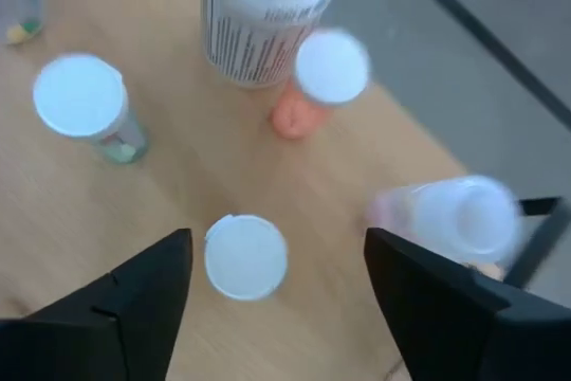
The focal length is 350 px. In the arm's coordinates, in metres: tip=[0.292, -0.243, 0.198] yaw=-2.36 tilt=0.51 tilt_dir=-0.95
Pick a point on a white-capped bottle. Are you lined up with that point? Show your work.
White-capped bottle: pixel (245, 255)
Going straight down, the gripper lands at: (286, 247)
Offset right in the picture ≈ -0.013 m
Offset up in the picture ≈ -0.002 m
Picture right, in the arm's axes = (cos(yaw), sin(yaw)) = (cos(-2.36), sin(-2.36)) = (-0.710, -0.704)
Picture up, in the arm's axes = (-sin(yaw), cos(yaw)) = (0.704, -0.710)
Move = offset right * picture right + offset up * picture up = -0.013 * (-0.710, -0.704) + (-0.002) * (0.704, -0.710) = (0.008, 0.011) m
Goal = tip + move = (0.292, -0.243) + (0.008, 0.011) = (0.300, -0.232) m
Distance to move = sqrt(0.008^2 + 0.011^2) = 0.014 m
Lined up (within 0.02 m)? 0.014 < 0.02, so yes
